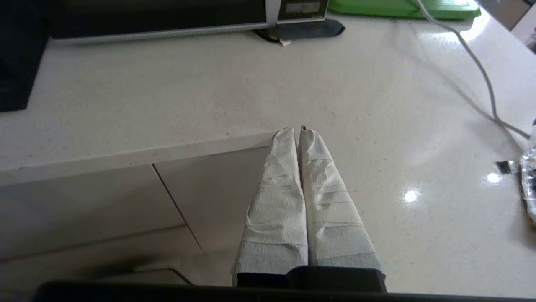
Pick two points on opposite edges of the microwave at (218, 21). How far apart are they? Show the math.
Actual size ≈ 45.2 cm
Opposite edges: (49, 21), (315, 21)
Size in pixels = 315 − 49 = 266 px
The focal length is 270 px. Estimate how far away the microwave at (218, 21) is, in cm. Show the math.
Distance from the camera = focal length × actual size ÷ size in pixels = 270 × 45.2 ÷ 266 = 45.9 cm
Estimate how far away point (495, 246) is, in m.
0.356
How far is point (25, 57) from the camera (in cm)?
46.1
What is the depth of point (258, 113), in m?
0.430
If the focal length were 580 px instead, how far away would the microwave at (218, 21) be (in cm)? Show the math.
Distance from the camera = focal length × actual size ÷ size in pixels = 580 × 45.2 ÷ 266 = 98.6 cm
